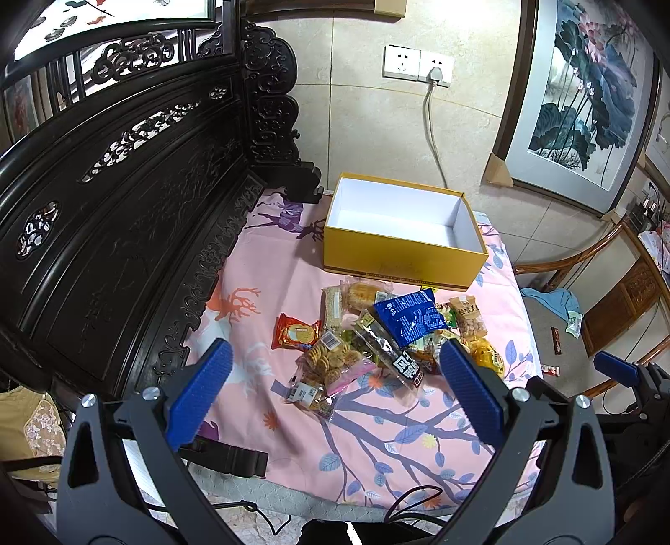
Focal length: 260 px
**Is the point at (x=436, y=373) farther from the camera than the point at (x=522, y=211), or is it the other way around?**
The point at (x=522, y=211) is more distant.

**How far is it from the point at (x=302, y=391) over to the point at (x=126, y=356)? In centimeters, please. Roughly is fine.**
Approximately 27 cm.

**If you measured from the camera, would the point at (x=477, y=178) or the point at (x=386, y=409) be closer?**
It's the point at (x=386, y=409).

